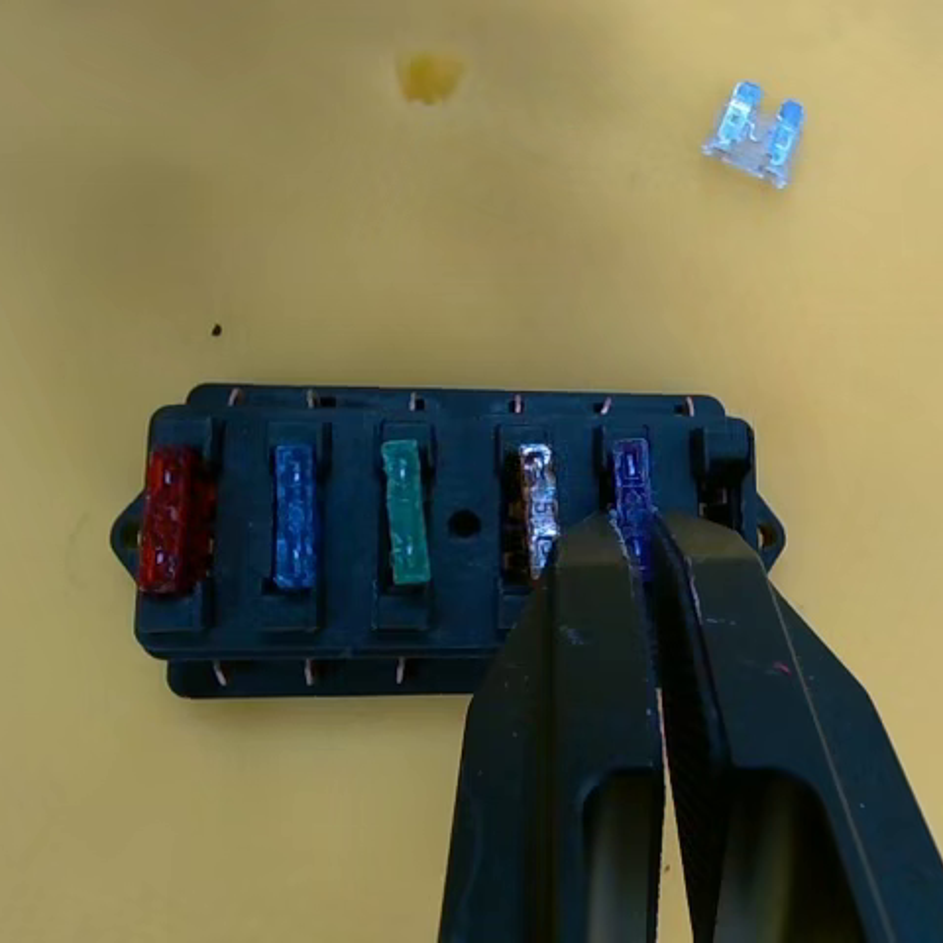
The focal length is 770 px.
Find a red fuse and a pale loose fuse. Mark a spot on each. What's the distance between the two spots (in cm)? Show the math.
Red fuse: pixel (173, 521), depth ≈ 10.0 cm
Pale loose fuse: pixel (759, 132), depth ≈ 15.6 cm
Difference in the image plane ≈ 11.8 cm
Depth difference = 15.6 − 10.0 = 5.6 cm
Distance = √(difference in the image plane² + depth difference²) = √(11.8² + 5.6²) = 13.1 cm
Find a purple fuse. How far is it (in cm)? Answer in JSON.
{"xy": [629, 478], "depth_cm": 11.5}
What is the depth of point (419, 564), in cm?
10.5
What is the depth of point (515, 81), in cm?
15.2
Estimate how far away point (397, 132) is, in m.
0.15
